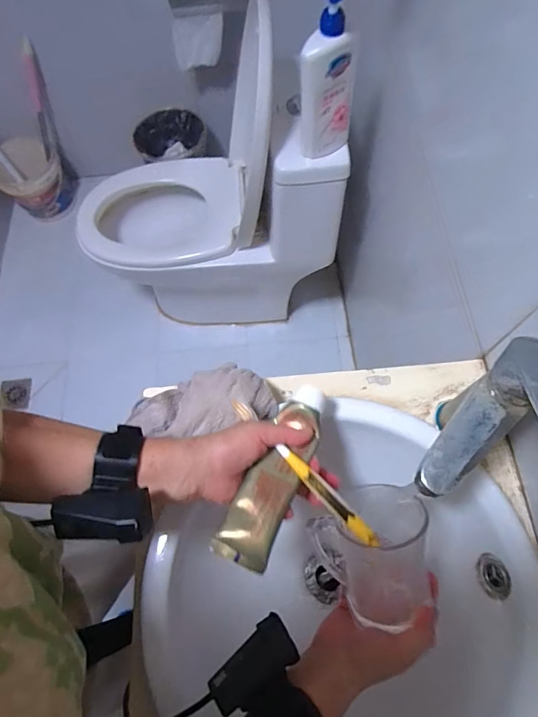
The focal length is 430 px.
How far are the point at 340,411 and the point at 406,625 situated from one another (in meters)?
0.206

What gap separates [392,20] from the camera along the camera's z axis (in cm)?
77.8

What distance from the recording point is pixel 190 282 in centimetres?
121.2

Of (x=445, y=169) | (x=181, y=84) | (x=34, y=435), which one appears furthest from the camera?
(x=181, y=84)

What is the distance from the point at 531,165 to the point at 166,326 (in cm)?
111.0

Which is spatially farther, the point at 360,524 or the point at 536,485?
the point at 536,485

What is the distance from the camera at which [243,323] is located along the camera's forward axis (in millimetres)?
1428

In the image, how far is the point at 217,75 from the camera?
1.301 m

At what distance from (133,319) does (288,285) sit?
0.593 m

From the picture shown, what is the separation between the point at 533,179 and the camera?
0.918 metres

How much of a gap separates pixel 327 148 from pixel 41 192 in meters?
1.175

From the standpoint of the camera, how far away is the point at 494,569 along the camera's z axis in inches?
17.01

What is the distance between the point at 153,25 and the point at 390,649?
148.7 centimetres

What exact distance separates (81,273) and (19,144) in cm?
46.7

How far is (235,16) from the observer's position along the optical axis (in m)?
1.137

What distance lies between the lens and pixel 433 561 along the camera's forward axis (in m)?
0.494

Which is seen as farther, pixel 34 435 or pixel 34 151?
pixel 34 151

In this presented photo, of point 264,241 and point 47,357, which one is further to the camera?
point 47,357

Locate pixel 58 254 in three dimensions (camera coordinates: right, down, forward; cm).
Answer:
(-74.6, -36.9, 151.3)

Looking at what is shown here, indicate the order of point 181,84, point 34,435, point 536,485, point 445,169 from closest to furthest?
point 34,435, point 536,485, point 445,169, point 181,84

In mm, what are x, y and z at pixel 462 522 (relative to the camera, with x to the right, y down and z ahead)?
(212, 180, 468)

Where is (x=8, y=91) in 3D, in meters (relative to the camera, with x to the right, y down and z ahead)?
(-0.807, -0.827, 1.316)

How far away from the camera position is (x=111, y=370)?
1419 millimetres
